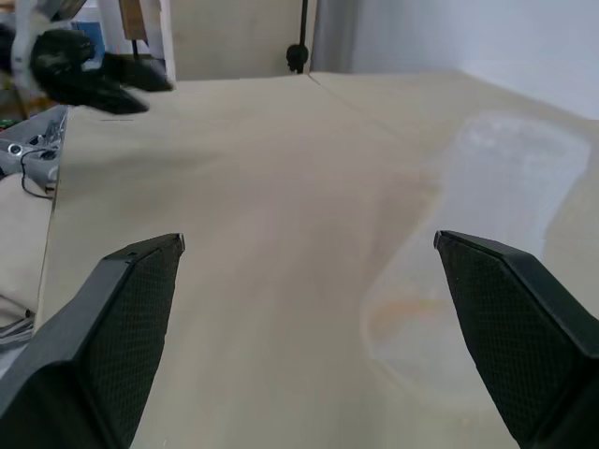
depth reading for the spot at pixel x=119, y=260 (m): 0.074
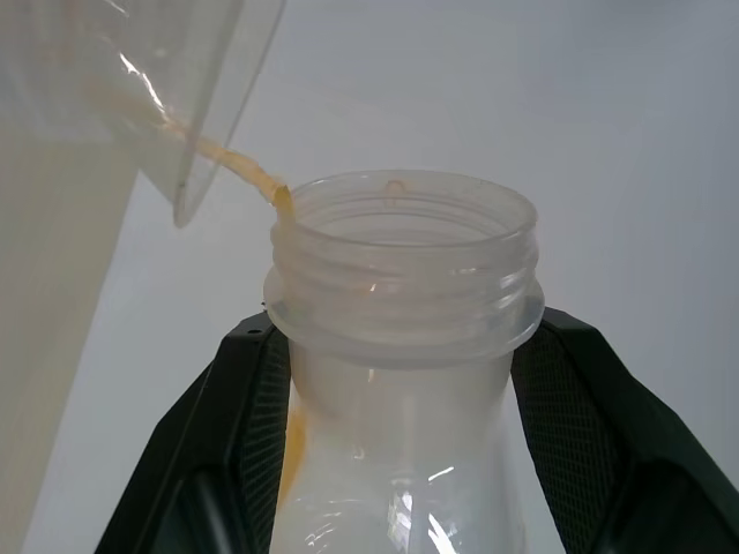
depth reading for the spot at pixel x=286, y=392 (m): 0.082
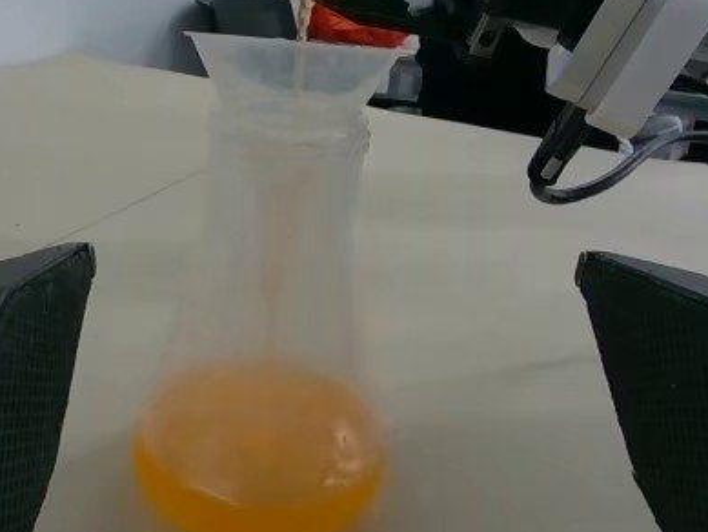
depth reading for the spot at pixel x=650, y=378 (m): 0.086
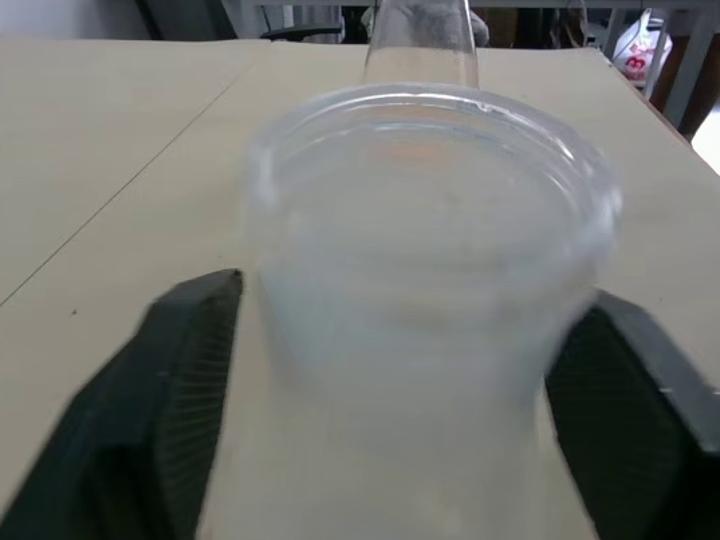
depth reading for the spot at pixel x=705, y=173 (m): 0.376
